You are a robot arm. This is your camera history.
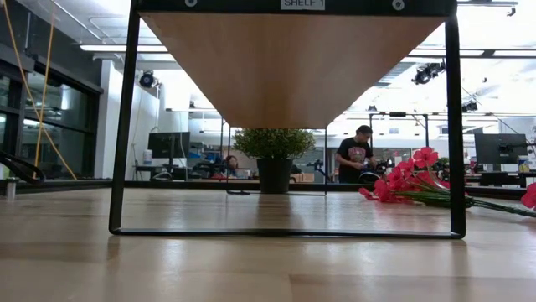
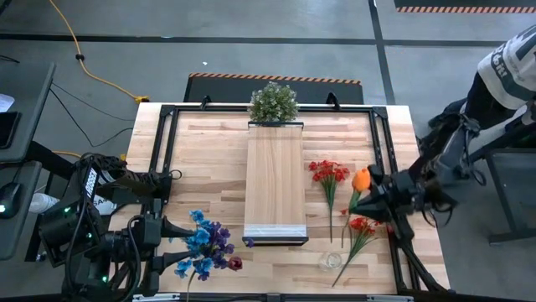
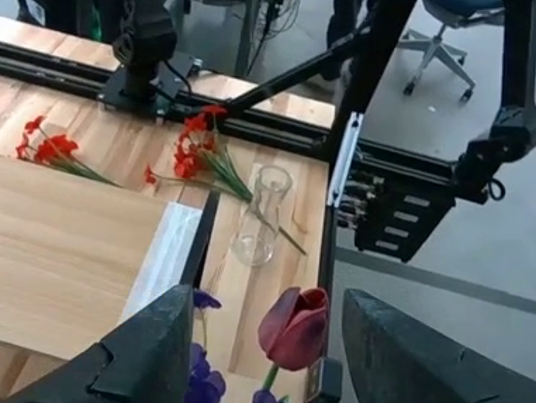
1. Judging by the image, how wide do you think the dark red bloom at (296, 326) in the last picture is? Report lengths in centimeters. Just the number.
3.7
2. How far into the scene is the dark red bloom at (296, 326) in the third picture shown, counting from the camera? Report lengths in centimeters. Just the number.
23.6
